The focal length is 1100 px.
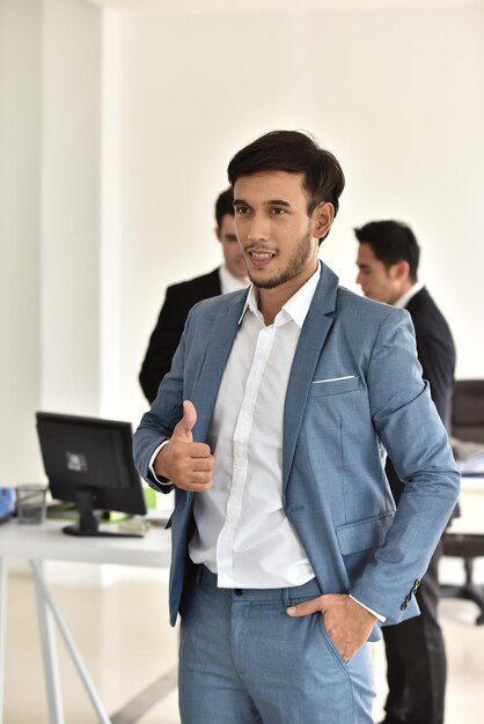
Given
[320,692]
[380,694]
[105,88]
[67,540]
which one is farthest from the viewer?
[105,88]

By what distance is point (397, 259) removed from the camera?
380cm

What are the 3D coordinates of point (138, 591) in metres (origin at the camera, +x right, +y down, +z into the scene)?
(-0.59, 1.30, 6.21)

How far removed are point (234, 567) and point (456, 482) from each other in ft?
1.31

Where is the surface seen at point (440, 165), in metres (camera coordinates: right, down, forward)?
(1.14, -1.13, 6.30)

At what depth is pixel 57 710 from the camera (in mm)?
3592

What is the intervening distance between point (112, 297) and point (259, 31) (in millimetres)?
1729

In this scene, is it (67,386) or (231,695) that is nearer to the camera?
(231,695)

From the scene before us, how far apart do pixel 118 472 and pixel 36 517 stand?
0.44 meters

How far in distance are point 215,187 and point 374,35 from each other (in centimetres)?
124

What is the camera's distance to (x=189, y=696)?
195 cm

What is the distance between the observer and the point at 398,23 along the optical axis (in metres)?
6.20

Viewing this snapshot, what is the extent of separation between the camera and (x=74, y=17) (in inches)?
234

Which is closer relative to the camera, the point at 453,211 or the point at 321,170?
the point at 321,170

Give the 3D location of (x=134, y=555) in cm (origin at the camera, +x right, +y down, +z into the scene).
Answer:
(-32, 59, 332)

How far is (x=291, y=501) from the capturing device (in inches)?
71.9

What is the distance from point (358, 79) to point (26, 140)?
1.92 metres

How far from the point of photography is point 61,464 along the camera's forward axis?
3.59 m

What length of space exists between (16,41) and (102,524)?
3.62 m

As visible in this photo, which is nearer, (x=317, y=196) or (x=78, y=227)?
(x=317, y=196)

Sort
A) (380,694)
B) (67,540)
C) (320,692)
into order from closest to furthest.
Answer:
(320,692) → (67,540) → (380,694)

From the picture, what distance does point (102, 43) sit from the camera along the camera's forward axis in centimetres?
595

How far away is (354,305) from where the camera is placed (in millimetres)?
1896
